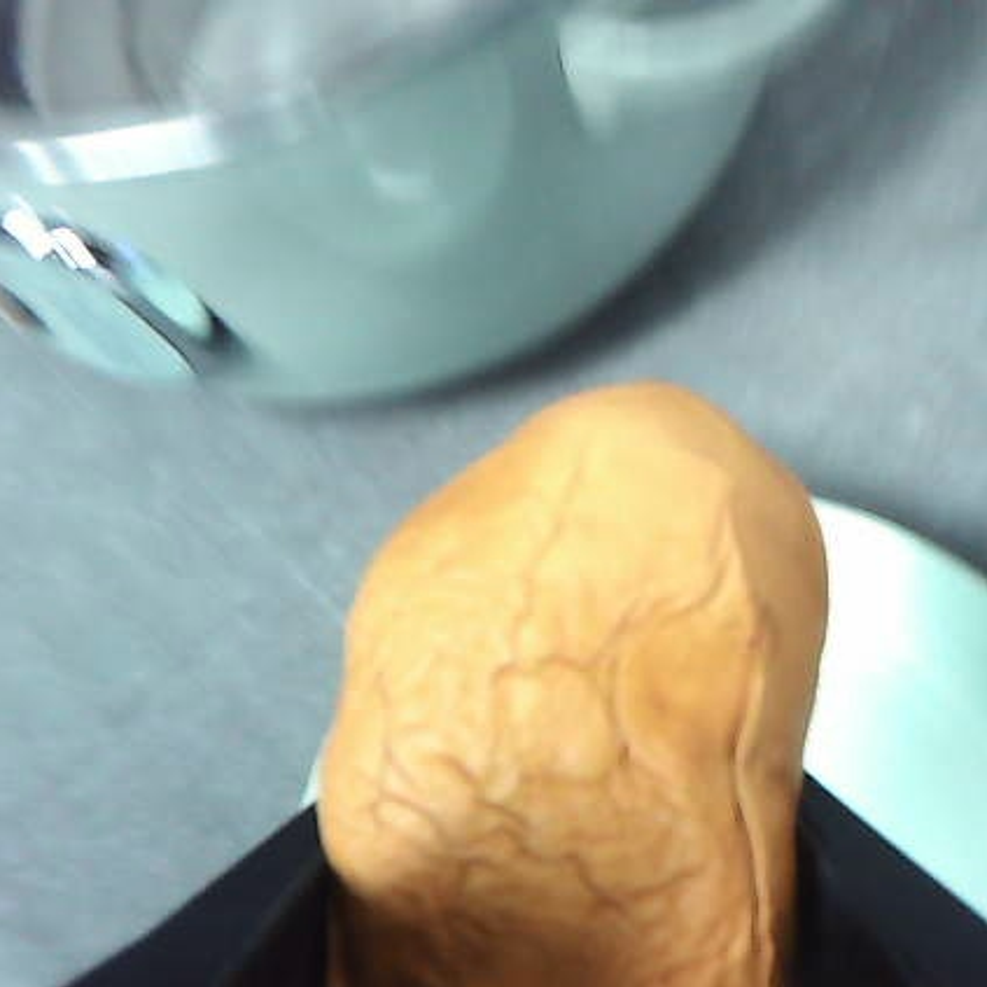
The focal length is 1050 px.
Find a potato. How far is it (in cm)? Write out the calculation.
Pixel: (584, 635)
Edge pixels: (331, 732), (798, 782)
Apparent span = sqrt((798 - 331)**2 + (782 - 732)**2) = 470 px
Physical span ~ 4.3 cm
Depth = focal length * physical span / apparent span = 1050 * 4.3 / 470 = 9.6 cm
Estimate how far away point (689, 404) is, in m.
0.105
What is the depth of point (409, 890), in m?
0.089
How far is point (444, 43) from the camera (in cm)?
18.1
